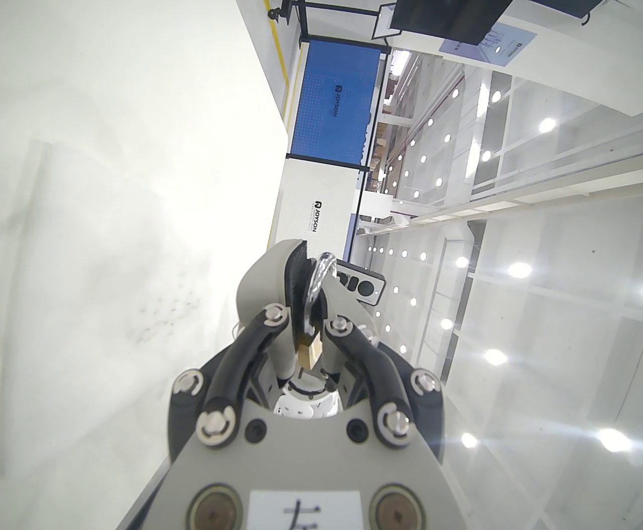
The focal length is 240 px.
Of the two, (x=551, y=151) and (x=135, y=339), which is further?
(x=551, y=151)

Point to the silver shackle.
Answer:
[322,276]

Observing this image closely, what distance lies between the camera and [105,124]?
13.9 centimetres

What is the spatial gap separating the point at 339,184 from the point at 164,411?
300.9 centimetres

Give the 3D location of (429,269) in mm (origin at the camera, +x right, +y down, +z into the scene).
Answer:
(4227, 139, 8549)

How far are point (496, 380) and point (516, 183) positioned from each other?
526.6 cm

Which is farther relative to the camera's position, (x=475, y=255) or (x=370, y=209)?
(x=370, y=209)

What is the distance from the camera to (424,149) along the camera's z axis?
8729 millimetres

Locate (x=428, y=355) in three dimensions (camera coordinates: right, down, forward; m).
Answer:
(3.984, 3.082, 8.066)

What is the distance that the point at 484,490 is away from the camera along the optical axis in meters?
5.624

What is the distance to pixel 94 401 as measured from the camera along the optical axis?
0.580 ft

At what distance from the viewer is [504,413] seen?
5.689 meters

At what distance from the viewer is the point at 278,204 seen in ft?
10.302

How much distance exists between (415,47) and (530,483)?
8.626 meters

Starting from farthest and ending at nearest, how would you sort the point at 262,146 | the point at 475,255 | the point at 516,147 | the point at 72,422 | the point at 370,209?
the point at 370,209
the point at 475,255
the point at 516,147
the point at 262,146
the point at 72,422

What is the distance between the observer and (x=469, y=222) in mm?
7744

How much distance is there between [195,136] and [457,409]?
29.775 ft

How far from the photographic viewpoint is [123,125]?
15.2 centimetres
